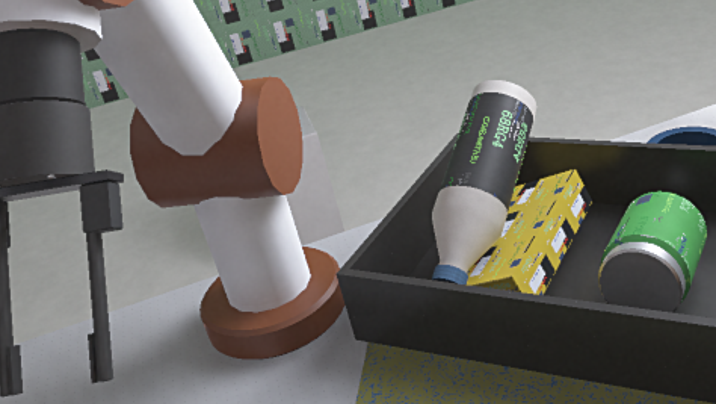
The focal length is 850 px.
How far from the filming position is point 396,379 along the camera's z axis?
740 mm

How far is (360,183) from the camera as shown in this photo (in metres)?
2.838

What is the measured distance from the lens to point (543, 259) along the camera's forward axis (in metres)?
0.745

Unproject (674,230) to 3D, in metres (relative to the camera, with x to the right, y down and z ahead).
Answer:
(0.262, 0.025, 0.684)

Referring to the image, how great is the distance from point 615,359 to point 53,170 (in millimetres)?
422

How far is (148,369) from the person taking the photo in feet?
2.765

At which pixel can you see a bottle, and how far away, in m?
(481,176), 0.750 m

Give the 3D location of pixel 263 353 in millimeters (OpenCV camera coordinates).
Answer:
(-84, 136, 804)

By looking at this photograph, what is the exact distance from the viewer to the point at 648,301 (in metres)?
0.677

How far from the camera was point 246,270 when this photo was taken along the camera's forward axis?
2.603 ft

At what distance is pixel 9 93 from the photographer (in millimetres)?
528

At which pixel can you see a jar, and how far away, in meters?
(653, 253), 0.657 meters

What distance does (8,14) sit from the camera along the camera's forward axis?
1.705 ft
